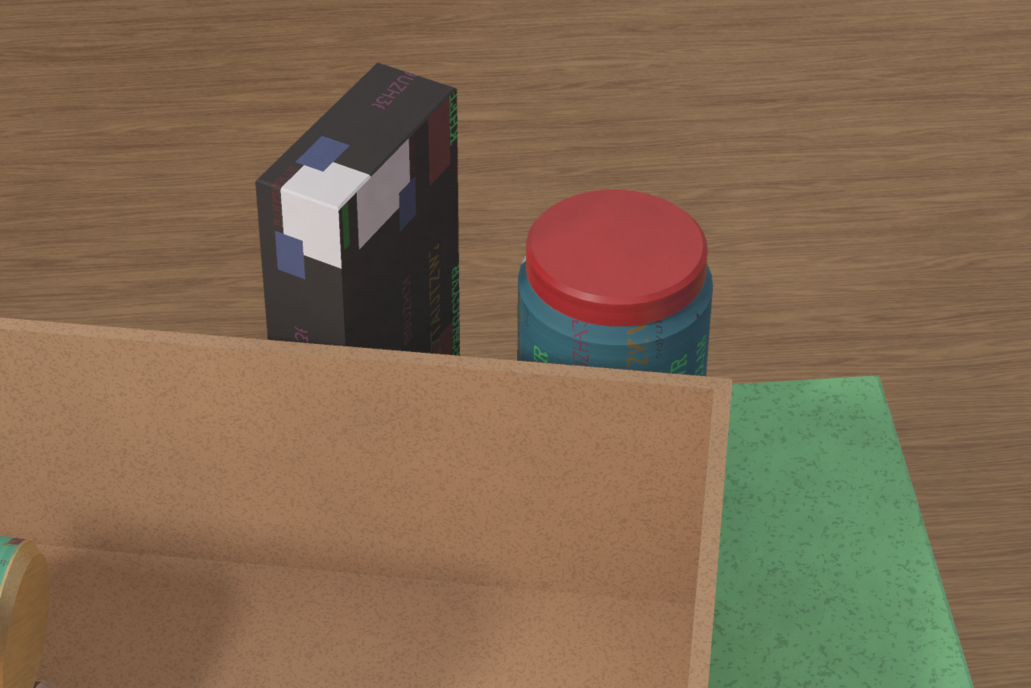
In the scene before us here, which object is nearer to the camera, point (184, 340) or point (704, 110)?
point (184, 340)

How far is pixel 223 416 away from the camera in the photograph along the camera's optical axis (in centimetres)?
96.2

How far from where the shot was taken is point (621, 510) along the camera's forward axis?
97.0 cm

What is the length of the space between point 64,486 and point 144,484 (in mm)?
34

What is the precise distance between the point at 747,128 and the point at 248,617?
136.3 centimetres

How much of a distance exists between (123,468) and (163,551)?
1.86 inches

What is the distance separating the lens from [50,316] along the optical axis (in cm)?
207.9

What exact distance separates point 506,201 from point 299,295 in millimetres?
1263

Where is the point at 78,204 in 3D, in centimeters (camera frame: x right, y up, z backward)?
(-38.4, 12.3, -219.3)

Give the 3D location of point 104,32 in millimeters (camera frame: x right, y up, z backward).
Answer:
(-394, 299, -2393)

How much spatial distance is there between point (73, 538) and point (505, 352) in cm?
104.7

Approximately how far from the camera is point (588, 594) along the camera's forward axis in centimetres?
100.4

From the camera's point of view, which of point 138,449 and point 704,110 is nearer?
point 138,449

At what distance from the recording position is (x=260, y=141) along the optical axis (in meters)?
2.263

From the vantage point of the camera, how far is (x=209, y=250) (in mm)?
2145

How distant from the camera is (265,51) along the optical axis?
237.0 cm

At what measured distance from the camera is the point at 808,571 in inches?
40.09

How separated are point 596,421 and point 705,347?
3.18 inches

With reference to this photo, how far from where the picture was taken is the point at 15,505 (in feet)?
3.311

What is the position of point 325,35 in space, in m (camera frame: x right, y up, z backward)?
(-0.183, 0.296, -2.392)
